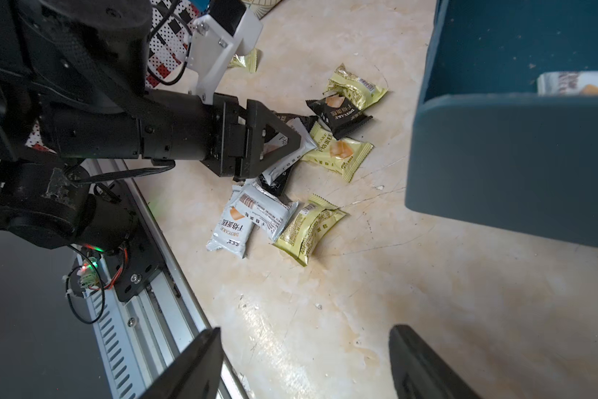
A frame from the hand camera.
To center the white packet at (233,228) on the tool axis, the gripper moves 8.9 centimeters to the left and 7.1 centimeters down.
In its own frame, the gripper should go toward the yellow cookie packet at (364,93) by 7.9 centimeters to the right and 7.0 centimeters up.
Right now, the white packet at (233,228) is 23.2 centimeters from the gripper tips.
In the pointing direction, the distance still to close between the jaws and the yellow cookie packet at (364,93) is 28.6 centimeters.
